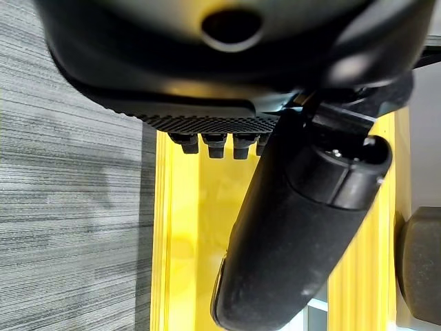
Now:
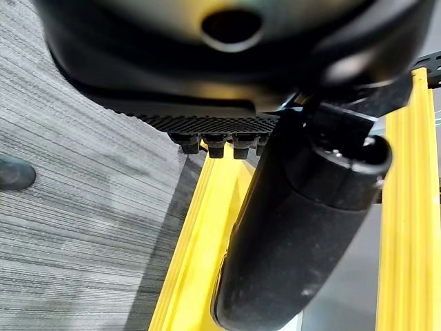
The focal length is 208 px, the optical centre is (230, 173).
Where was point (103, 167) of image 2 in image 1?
[52, 113]
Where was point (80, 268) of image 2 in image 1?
[73, 215]
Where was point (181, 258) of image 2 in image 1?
[163, 181]
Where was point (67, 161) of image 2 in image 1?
[10, 114]
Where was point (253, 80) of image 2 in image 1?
on the gripper
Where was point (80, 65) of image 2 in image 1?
on the gripper
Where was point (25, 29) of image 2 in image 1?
out of view
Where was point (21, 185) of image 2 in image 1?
out of view
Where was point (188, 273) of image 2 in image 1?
[174, 192]
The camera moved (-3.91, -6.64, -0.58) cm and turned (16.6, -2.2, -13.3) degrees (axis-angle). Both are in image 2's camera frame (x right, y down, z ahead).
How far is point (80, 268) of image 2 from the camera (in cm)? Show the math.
Same point in image 1: (73, 215)
Lens distortion: small
Without the rotation = (73, 215) rotated by (-16.6, 2.2, 13.3) degrees = (61, 240)
Shift in y = 240 − 268 = -28 px
Pixels from centre = 240 − 173 = 67 px
Depth = (focal length × move down − pixels from centre × move ahead) / shift = (208 × (-6.64) − 67 × (-0.58)) / (-28) = (-1381.12 − (-38.86)) / (-28) = -1342.26 / (-28) = 47.9 cm
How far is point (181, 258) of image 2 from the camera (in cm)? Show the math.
Same point in image 1: (163, 181)
Lens distortion: small
Without the rotation = (163, 181) rotated by (-16.6, 2.2, 13.3) degrees = (162, 227)
Shift in y = 227 − 258 = -31 px
Pixels from centre = 227 − 173 = 54 px
Depth = (focal length × move down − pixels from centre × move ahead) / shift = (208 × (-6.64) − 54 × (-0.58)) / (-31) = (-1381.12 − (-31.32)) / (-31) = -1349.8 / (-31) = 43.5 cm
